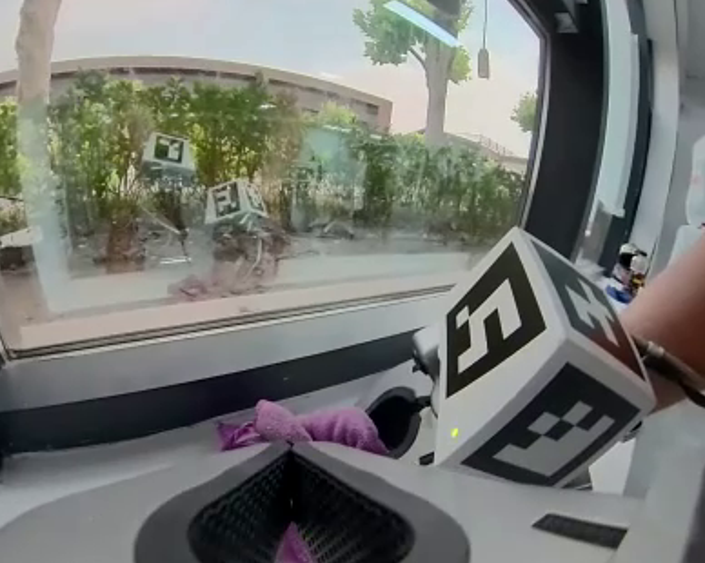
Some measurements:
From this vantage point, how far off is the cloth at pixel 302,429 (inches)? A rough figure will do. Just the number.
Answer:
6
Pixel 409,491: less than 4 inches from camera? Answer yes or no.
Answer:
yes
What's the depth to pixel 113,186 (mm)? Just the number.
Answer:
176
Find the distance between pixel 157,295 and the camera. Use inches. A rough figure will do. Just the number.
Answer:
9
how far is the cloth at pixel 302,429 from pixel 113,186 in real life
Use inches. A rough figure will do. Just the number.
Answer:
10
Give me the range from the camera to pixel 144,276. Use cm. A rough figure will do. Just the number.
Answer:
21
